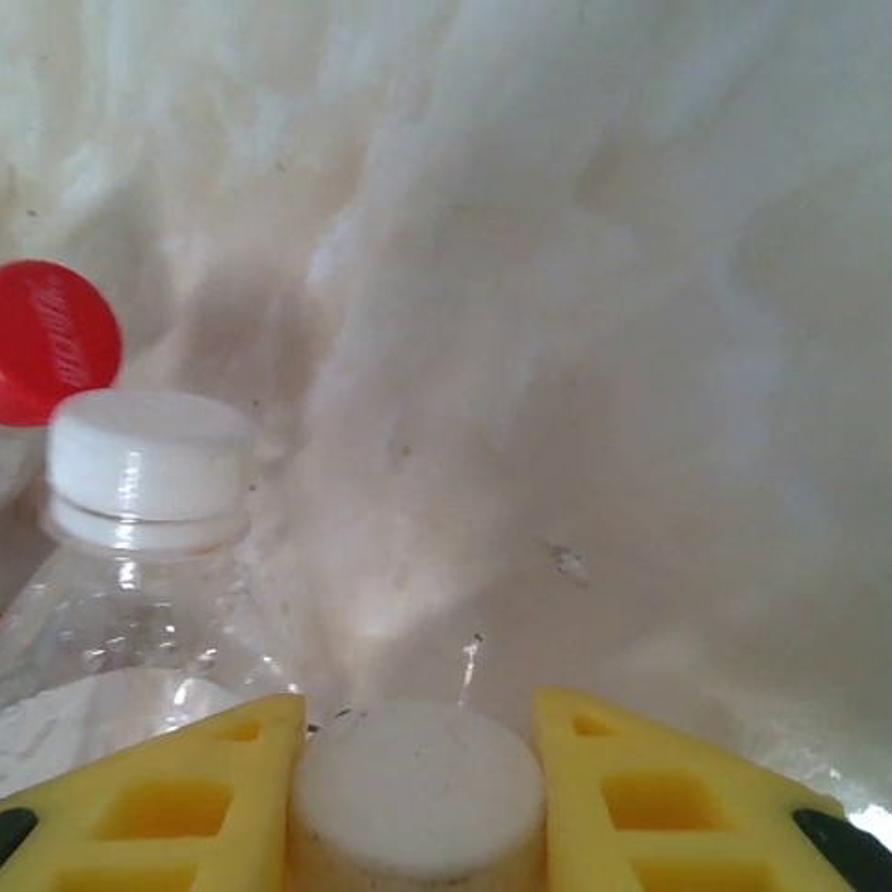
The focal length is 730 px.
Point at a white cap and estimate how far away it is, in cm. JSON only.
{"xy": [417, 800], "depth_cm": 6.7}
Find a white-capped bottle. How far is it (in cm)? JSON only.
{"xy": [153, 556], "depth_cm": 11.2}
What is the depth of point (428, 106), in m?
0.119
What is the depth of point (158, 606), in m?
0.117
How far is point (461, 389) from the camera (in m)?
0.123
